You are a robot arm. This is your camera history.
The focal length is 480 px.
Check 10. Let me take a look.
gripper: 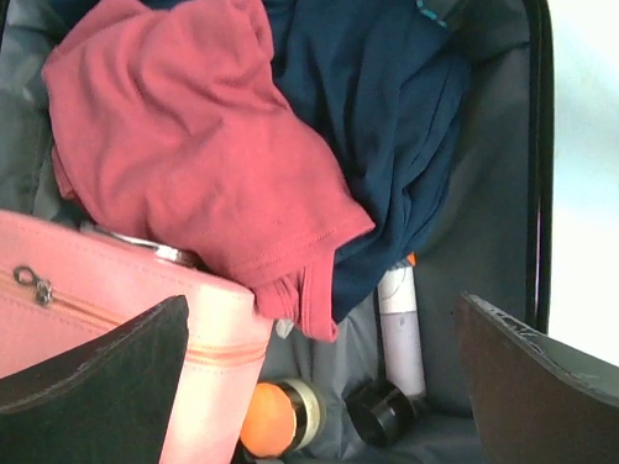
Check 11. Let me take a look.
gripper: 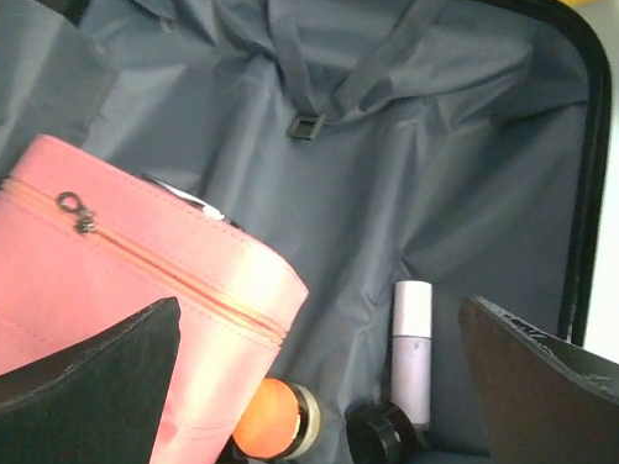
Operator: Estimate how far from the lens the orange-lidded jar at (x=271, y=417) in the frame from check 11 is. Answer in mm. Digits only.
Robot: 331
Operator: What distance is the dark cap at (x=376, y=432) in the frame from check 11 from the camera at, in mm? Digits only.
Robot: 345
